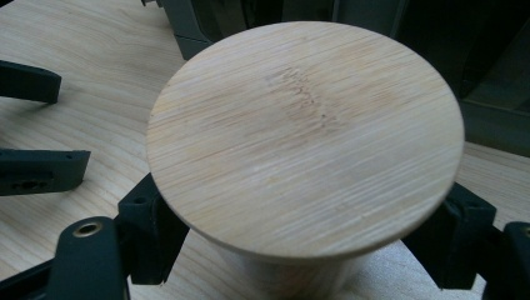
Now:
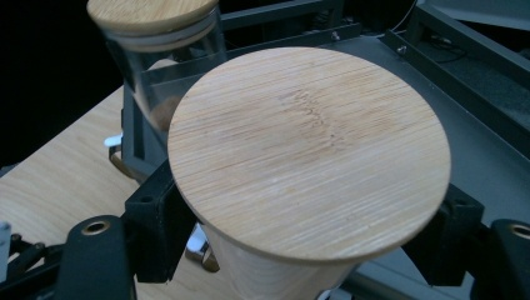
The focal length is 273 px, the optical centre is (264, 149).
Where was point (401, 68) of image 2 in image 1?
out of view
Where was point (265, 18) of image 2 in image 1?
out of view
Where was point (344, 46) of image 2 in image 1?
out of view
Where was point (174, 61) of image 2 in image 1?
out of view
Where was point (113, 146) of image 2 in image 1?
out of view
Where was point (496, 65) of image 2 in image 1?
out of view
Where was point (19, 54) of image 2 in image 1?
out of view
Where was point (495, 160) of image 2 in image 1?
out of view
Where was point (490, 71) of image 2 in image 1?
out of view
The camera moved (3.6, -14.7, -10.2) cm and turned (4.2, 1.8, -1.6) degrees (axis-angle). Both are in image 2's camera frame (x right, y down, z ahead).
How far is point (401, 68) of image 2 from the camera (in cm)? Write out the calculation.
In image 1: out of view, so can't triangulate
Depth ≈ 29.8 cm
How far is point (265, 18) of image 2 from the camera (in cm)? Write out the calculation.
In image 1: out of view, so can't triangulate
Depth ≈ 28.8 cm
